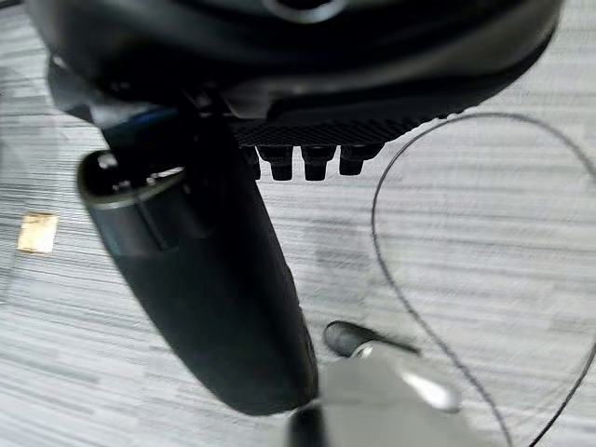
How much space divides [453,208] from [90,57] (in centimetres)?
64.6

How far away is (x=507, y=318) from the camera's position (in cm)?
55.2

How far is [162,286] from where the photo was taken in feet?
0.218

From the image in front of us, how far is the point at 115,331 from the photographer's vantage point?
69.2 centimetres

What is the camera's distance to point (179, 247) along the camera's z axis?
2.48 inches

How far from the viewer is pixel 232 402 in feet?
0.304

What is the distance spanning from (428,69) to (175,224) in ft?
0.200

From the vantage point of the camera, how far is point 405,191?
601 mm

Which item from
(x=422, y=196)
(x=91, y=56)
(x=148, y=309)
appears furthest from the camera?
(x=422, y=196)

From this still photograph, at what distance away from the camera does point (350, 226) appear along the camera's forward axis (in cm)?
61.2

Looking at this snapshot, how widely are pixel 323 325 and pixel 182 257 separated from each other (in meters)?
0.569

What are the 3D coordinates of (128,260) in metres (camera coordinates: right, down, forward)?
(-0.038, 0.006, 0.062)

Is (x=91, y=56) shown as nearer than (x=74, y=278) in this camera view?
Yes

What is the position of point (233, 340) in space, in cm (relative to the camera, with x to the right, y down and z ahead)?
(-1.8, 3.1, 7.9)

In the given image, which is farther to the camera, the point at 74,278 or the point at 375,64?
the point at 74,278

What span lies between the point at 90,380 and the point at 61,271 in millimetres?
286

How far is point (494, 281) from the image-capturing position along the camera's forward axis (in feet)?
1.840

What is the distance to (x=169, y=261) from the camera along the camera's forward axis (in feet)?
0.209

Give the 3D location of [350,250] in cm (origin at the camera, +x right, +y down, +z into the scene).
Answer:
(11.7, 3.9, 60.7)

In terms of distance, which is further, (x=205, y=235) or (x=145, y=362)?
(x=145, y=362)

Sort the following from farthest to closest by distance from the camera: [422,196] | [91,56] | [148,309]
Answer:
[422,196] > [148,309] > [91,56]

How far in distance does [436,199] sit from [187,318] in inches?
24.27

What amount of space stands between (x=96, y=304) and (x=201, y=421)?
385 millimetres
